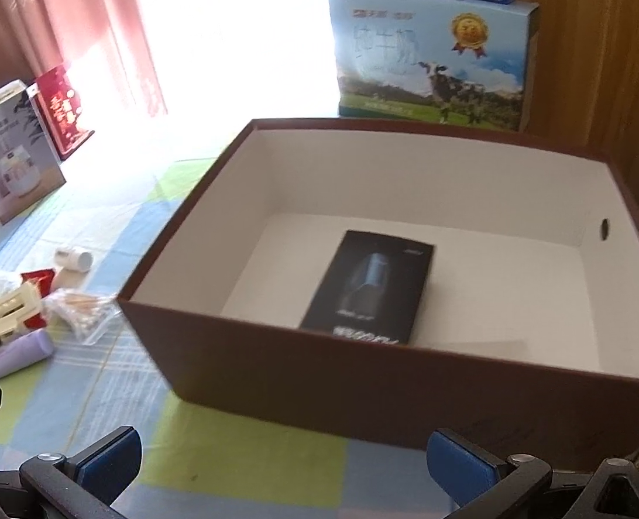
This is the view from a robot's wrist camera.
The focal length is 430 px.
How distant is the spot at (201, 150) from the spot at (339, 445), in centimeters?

48.8 centimeters

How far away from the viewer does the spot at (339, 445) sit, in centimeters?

28.0 centimeters

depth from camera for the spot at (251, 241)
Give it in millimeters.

430 millimeters

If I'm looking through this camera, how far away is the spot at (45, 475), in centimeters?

6.7 centimeters

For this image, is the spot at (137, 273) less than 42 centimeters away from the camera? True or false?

true

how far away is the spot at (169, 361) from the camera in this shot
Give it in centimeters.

27.3 centimeters

